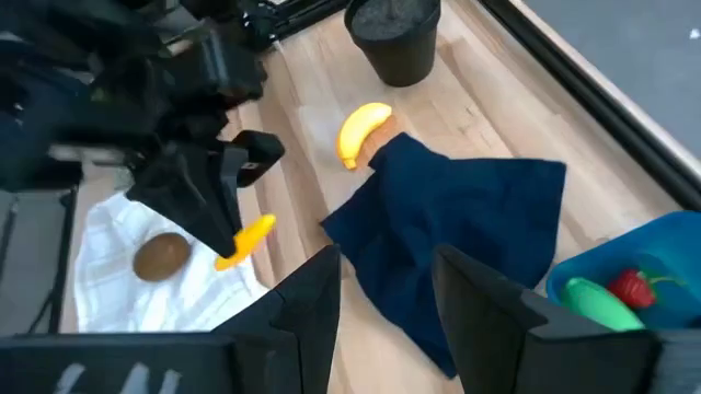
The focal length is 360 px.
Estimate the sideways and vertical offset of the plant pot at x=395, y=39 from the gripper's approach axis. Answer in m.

The alignment correction needed for the plant pot at x=395, y=39 in the gripper frame is 0.033 m to the right and 0.084 m up.

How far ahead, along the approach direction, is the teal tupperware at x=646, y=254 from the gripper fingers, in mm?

Still 184 mm.

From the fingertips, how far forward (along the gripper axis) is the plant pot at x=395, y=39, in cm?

Estimated 34.8 cm.

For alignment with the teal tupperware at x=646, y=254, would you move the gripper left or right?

Right, I think.

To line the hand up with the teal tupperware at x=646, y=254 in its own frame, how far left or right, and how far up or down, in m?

Go 0.250 m to the right and 0.103 m down.

